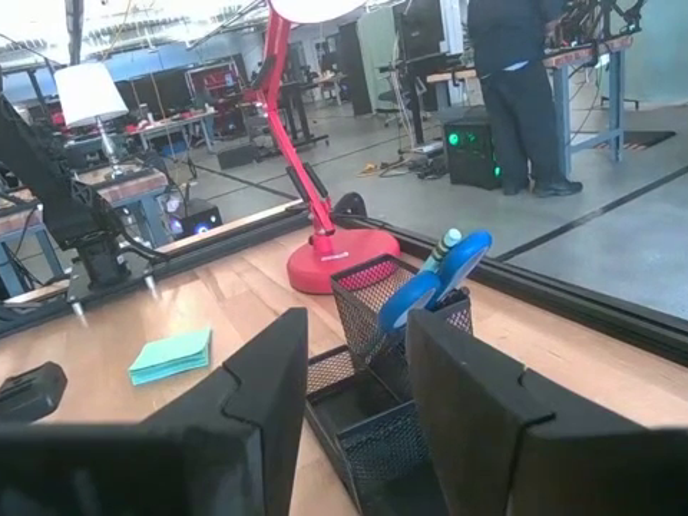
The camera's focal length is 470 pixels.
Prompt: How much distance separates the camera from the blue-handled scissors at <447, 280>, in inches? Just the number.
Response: 10

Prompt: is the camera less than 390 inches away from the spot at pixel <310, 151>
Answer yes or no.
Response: yes

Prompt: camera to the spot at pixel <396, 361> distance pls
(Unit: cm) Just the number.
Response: 33

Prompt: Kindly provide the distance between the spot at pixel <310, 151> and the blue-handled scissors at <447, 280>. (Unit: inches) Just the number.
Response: 185

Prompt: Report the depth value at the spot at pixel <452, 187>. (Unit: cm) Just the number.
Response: 365

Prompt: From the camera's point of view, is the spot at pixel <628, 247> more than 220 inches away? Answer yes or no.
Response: no

